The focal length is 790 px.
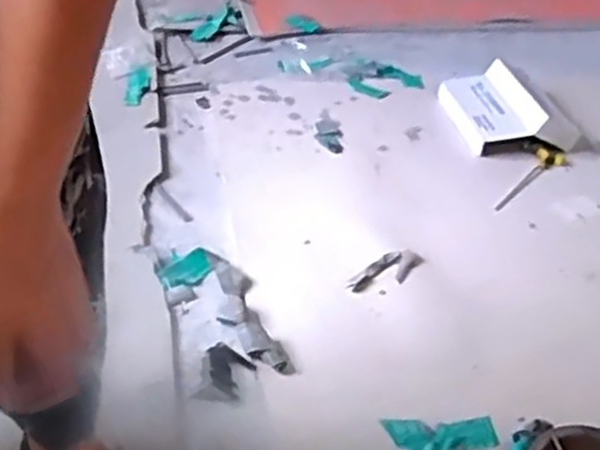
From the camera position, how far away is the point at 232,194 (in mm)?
1305

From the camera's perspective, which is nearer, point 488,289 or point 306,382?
point 306,382

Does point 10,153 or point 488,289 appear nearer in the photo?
point 10,153

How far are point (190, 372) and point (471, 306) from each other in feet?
1.331

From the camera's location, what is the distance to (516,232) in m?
1.273

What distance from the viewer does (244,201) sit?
4.237 feet

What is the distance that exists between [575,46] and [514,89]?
387 millimetres

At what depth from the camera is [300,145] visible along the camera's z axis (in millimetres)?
1432

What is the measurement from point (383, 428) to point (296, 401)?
11.0 centimetres

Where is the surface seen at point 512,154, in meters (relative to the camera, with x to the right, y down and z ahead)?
(0.367, -0.122, 1.423)

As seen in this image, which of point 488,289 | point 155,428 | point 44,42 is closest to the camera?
point 44,42

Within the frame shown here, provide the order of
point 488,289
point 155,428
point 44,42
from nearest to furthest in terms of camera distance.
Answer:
point 44,42
point 155,428
point 488,289

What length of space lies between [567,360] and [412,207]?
0.344 meters

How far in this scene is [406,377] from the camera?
3.326 feet

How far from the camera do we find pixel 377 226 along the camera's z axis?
1239 mm

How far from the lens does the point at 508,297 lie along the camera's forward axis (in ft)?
3.826

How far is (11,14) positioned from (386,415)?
0.734 metres

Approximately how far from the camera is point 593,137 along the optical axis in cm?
151.0

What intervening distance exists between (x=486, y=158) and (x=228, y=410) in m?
0.703

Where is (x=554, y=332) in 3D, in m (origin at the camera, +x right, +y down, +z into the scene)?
(0.349, 0.150, 1.126)

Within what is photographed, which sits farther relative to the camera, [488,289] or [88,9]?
[488,289]

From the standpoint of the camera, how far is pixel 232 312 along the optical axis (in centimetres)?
106.6

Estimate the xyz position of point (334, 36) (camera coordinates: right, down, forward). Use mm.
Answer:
(70, -405, 1739)
